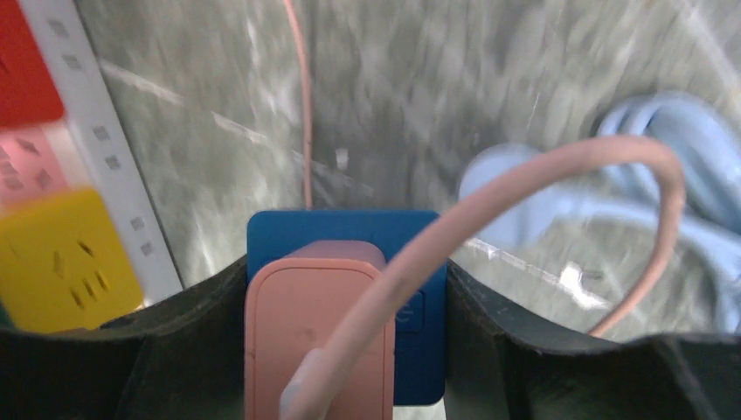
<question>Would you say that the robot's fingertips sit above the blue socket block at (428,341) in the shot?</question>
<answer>Yes.</answer>
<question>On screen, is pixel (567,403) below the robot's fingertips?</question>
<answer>Yes.</answer>
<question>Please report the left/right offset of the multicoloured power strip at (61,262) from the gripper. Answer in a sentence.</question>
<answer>The side offset from the fingertips to the multicoloured power strip at (61,262) works out to 10.3 centimetres to the left.</answer>
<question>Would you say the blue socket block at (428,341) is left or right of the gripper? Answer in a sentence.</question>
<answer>For alignment with the blue socket block at (428,341), the direction of travel is right.</answer>
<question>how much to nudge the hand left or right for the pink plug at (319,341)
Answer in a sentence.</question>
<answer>Centering the tool tip on the pink plug at (319,341) calls for a sideways translation of 0.5 centimetres to the left.</answer>
